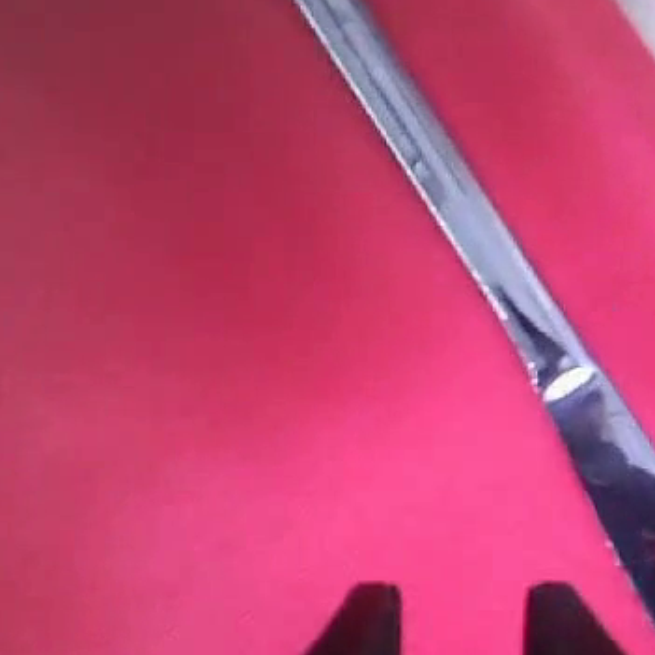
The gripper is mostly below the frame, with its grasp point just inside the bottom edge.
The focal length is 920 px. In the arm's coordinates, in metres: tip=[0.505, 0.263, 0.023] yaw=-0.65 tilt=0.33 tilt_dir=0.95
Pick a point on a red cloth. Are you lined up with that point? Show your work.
Red cloth: at (191, 374)
Where the gripper would land: (465, 584)
Error right in the image ~ -0.049 m
Error up in the image ~ 0.036 m
Image right, in the arm's axes = (cos(yaw), sin(yaw)) = (cos(-0.65), sin(-0.65)) = (0.796, -0.605)
Image up, in the arm's axes = (-sin(yaw), cos(yaw)) = (0.605, 0.796)
Move = error right * image right + error up * image up = -0.049 * (0.796, -0.605) + 0.036 * (0.605, 0.796) = (-0.017, 0.058) m
Goal = tip + move = (0.505, 0.263) + (-0.017, 0.058) = (0.488, 0.321) m
Distance to move = sqrt((-0.017)**2 + 0.058**2) = 0.060 m
Lined up (within 0.02 m)? 0.060 >= 0.02, so no
